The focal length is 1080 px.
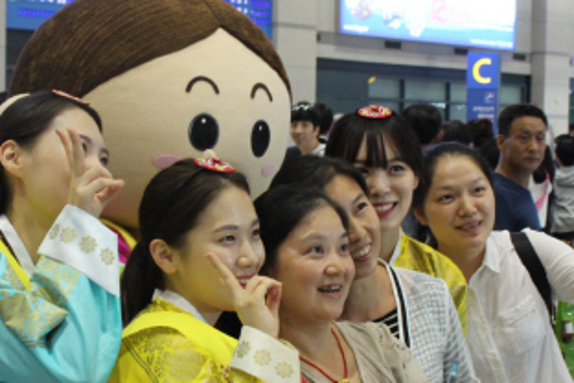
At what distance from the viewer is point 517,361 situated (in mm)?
2722

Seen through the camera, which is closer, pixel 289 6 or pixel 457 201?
pixel 457 201

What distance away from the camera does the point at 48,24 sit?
2.30 meters

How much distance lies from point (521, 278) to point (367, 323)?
2.75 feet

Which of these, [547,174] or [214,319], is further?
[547,174]

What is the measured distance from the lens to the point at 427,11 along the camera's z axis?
15.2 m

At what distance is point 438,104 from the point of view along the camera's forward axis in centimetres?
1614

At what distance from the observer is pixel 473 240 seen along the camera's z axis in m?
2.60

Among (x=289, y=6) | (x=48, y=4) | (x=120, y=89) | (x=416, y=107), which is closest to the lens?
(x=120, y=89)

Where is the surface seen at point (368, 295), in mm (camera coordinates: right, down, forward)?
(169, 214, 2225)

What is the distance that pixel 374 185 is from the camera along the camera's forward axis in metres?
2.47

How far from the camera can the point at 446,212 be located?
103 inches

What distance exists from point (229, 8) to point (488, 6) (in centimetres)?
1430

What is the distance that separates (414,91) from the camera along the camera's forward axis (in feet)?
51.6

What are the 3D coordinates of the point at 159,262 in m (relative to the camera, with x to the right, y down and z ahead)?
(-0.21, 0.12, 1.76)

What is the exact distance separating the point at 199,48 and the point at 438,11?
13514 mm

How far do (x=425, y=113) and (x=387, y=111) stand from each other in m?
2.53

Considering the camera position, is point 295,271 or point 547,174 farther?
point 547,174

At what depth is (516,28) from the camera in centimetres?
1684

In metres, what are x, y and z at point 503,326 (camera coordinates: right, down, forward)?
(0.54, 0.34, 2.71)

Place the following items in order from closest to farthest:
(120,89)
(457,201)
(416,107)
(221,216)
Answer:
(221,216) < (120,89) < (457,201) < (416,107)

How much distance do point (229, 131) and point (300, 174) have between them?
0.17 m

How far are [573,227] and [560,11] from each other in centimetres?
1174
